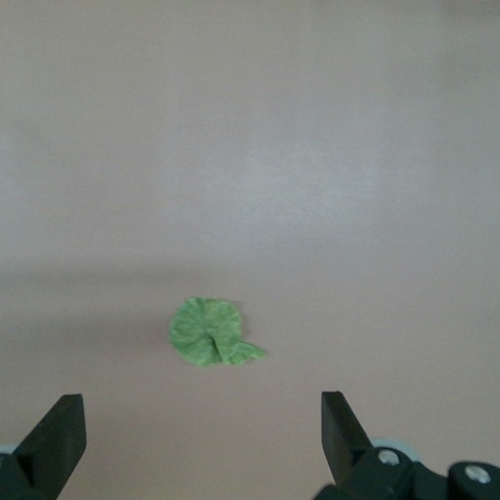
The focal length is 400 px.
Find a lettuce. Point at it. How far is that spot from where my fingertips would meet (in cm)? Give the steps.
Where the fingertips would meet: at (204, 398), depth ≈ 16.4 cm
Lettuce: at (211, 334), depth ≈ 60.1 cm
Forward = object depth − fingertip depth = 60.1 − 16.4 = 43.7 cm
Right of the fingertips ≈ -1.7 cm
Down from the fingertips ≈ 6.4 cm
Total distance = √(forward² + right² + down²) = √(43.7² + (-1.7)² + 6.4²) = 44.2 cm
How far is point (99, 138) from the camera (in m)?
0.59
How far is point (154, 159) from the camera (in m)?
0.59
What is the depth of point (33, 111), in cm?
58.7
